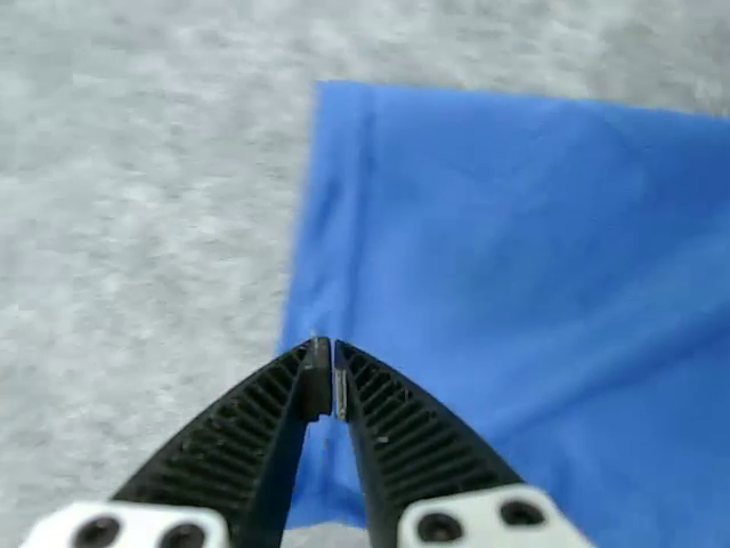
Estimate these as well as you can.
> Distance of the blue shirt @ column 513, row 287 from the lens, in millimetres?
The depth is 175 millimetres.
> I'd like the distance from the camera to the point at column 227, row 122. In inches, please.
7.0 inches from the camera.
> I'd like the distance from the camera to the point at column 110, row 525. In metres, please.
It's 0.072 metres away.
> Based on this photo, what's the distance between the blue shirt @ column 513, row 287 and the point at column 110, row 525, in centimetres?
Around 13.8 centimetres.
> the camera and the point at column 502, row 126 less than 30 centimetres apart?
Yep.
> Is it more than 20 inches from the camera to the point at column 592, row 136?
Nope.
